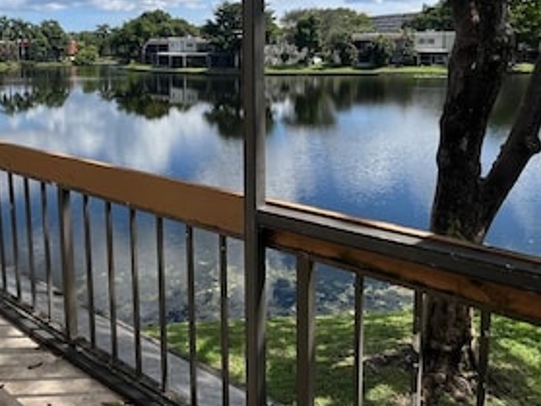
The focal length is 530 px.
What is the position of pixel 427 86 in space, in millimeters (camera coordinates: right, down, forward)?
(7883, -6095, 26979)

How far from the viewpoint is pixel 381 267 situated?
1.39 metres

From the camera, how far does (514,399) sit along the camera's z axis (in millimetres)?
3977

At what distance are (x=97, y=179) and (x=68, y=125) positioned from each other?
756 inches

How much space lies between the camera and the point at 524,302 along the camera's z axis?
1.17m

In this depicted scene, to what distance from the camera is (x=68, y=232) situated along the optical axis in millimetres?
2295

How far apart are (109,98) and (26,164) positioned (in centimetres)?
2603

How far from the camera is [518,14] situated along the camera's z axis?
4.86 m

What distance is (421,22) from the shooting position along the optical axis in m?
19.3

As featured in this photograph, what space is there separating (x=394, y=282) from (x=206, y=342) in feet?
11.4

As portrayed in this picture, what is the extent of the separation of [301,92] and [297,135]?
9071 mm

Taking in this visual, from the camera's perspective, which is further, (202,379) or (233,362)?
(233,362)

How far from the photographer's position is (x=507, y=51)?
3.21 m

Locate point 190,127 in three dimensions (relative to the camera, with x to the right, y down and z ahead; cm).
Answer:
(-312, -303, 2016)

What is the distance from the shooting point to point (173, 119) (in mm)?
21472

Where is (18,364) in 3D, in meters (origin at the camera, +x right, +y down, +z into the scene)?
(-1.07, 0.65, 2.32)

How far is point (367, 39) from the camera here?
36522mm

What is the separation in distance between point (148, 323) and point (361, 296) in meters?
5.08

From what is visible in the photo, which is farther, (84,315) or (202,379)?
(84,315)

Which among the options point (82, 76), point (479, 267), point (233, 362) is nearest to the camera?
point (479, 267)

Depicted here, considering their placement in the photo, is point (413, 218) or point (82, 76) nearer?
point (413, 218)

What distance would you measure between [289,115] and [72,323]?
64.8 feet

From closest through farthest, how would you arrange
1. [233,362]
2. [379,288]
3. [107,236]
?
[107,236] < [233,362] < [379,288]
